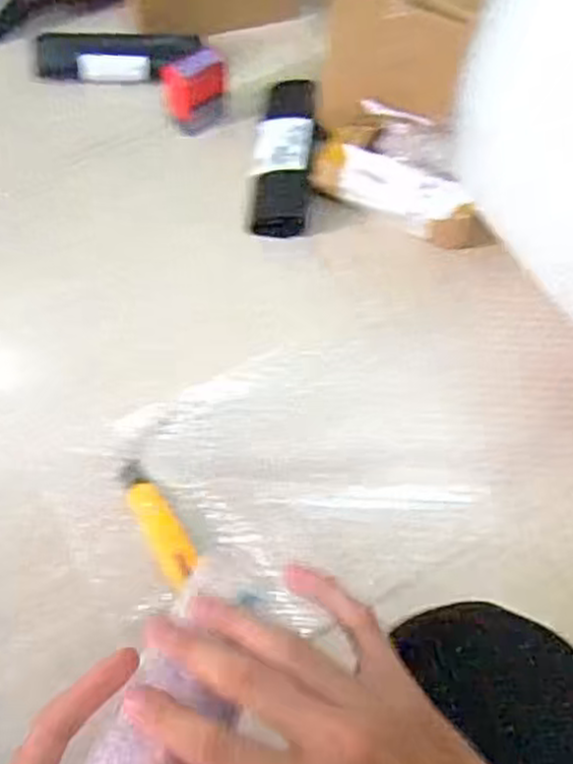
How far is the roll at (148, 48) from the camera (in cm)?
90.0
